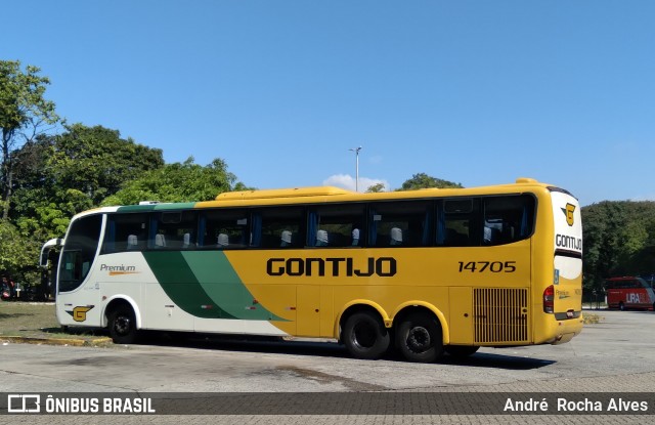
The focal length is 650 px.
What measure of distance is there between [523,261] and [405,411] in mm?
5359

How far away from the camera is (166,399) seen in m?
8.91

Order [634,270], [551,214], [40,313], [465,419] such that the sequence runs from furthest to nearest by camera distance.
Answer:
[634,270] > [40,313] > [551,214] > [465,419]

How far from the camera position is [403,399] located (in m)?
9.08

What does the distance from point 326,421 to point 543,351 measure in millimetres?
10211

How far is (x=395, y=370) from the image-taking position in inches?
476

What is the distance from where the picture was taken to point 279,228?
15227mm

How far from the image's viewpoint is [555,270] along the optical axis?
1255 cm

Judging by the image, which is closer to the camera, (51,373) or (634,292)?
(51,373)

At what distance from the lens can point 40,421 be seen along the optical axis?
7.61 metres

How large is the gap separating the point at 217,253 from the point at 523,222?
7286mm

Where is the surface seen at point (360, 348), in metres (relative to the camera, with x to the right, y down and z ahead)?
(0.72, 2.96, 14.10)

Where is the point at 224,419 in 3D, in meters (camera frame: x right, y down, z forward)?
(-1.22, 2.44, 7.68)

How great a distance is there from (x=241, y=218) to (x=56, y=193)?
112ft

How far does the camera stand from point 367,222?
14.2m

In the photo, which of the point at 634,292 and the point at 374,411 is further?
the point at 634,292

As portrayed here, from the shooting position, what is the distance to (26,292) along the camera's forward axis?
54.0 m

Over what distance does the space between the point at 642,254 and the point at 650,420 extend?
216 feet

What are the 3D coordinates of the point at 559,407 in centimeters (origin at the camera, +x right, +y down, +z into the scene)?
(305, 256, 853)

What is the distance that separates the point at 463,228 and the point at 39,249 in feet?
80.6

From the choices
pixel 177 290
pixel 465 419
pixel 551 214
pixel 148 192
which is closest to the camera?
pixel 465 419

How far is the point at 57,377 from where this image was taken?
10.6 meters
